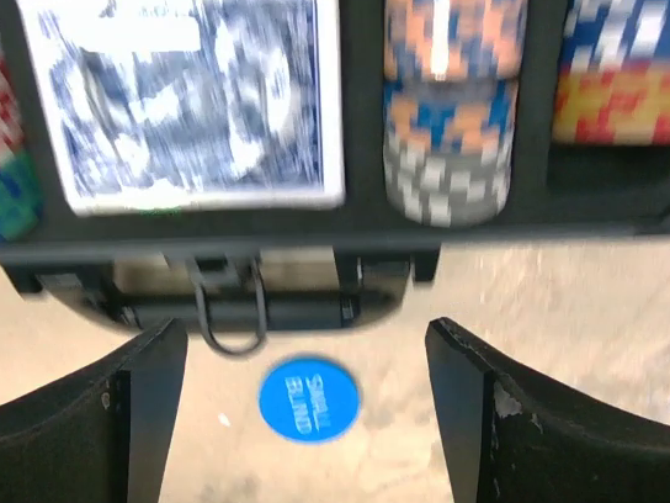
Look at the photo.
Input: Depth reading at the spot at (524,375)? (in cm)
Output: Around 10.1 cm
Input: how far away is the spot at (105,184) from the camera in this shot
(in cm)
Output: Around 16.7 cm
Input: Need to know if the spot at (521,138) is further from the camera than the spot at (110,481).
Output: Yes
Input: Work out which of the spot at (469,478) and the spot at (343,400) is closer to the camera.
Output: The spot at (469,478)
